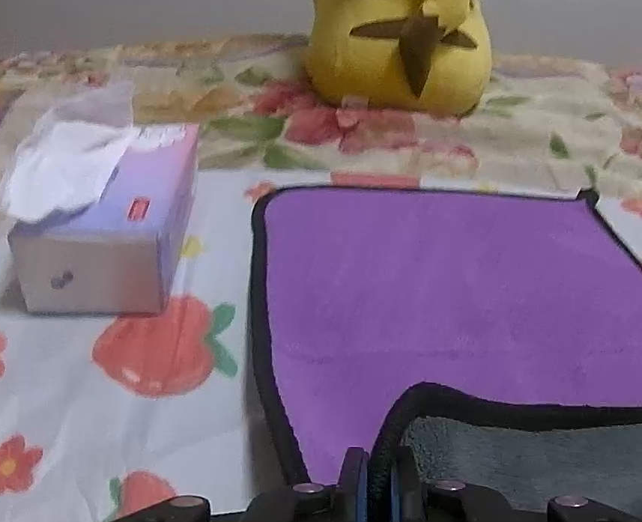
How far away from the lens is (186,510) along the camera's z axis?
8.9cm

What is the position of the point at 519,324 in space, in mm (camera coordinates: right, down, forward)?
(119, 37, 320)

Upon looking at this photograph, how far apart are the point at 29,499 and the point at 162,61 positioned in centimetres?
74.4

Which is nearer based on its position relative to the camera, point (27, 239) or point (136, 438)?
point (136, 438)

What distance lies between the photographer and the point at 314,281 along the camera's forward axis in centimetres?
34.1

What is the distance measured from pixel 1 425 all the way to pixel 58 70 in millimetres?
676

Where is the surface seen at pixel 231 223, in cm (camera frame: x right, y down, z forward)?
(-6.5, -2.8, 40.0)

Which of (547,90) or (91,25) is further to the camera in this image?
(91,25)

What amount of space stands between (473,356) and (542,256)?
0.437ft

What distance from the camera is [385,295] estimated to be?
33.4 centimetres

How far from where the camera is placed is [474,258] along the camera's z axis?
376 mm

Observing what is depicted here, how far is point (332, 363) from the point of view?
0.283 meters

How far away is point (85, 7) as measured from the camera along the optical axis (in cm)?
145.0

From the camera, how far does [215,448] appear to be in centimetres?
23.9

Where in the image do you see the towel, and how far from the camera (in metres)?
(454, 278), 0.353 metres

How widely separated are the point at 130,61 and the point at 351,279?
64.3 centimetres

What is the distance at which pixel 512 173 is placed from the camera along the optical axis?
1.847 feet

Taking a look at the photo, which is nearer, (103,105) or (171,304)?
(171,304)
